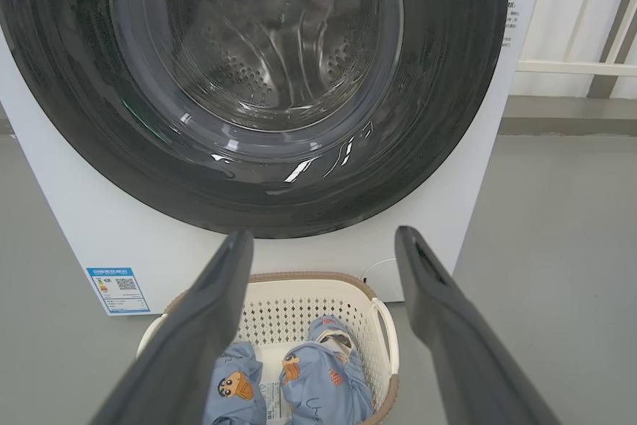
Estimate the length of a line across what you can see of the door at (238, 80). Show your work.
True span ≈ 45.8 cm
Edge pixels: (24, 80), (490, 80)
Span in the image = 490 − 24 = 466 px
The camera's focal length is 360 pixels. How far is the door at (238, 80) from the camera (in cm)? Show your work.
Distance from the camera = focal length × true span / span in the image = 360 × 45.8 / 466 = 35.4 cm
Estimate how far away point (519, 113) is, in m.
1.294
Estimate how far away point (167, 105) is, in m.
0.409
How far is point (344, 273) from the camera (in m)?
0.562
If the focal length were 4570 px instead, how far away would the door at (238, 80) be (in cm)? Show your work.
Distance from the camera = focal length × true span / span in the image = 4570 × 45.8 / 466 = 449.2 cm
